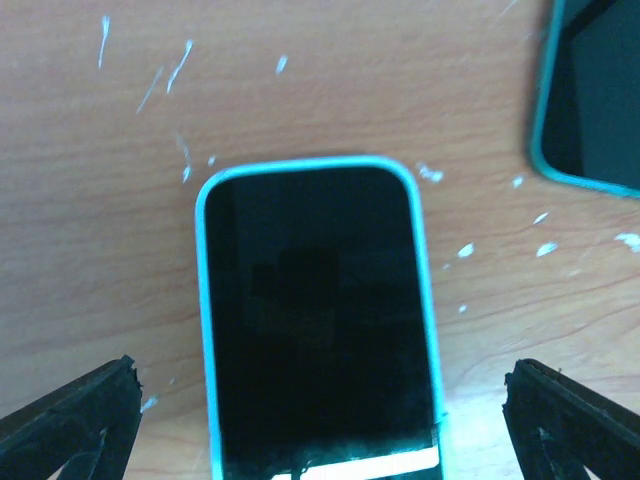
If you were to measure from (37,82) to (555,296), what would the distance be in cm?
20.7

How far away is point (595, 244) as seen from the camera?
0.145 meters

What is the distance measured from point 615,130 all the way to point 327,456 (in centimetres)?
15.4

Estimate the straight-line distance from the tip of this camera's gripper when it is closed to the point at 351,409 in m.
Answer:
0.040

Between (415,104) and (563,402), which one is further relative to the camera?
(415,104)

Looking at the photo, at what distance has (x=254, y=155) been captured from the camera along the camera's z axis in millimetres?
143

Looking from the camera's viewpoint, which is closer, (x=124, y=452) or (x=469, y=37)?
(x=124, y=452)

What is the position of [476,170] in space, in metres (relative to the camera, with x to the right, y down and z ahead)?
(0.060, -0.026, 0.146)

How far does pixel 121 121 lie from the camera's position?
14.3 centimetres

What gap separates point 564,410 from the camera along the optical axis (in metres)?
0.071

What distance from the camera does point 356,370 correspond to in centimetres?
12.9

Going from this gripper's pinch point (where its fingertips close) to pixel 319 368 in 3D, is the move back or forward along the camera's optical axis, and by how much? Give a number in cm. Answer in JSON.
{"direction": "forward", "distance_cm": 3.4}

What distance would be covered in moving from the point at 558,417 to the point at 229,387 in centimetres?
9.2

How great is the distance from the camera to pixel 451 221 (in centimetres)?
14.4

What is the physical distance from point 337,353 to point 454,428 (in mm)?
53

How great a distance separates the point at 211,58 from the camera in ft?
0.477

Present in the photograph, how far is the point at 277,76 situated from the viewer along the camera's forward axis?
0.146 metres

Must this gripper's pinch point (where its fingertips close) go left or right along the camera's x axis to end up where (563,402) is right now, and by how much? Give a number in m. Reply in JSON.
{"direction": "right", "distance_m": 0.044}

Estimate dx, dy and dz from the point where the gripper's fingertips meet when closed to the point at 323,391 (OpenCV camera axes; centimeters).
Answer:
(0.1, 1.5, 3.3)

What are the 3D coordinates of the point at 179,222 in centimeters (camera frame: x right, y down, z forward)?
(-4.9, -0.7, 14.1)

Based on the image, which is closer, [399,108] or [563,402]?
[563,402]

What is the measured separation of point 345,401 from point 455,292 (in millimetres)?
55

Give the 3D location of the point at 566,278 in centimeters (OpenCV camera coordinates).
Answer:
(9.3, 1.4, 14.4)

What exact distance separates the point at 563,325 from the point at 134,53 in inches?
7.41

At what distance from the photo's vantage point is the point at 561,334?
5.61 inches
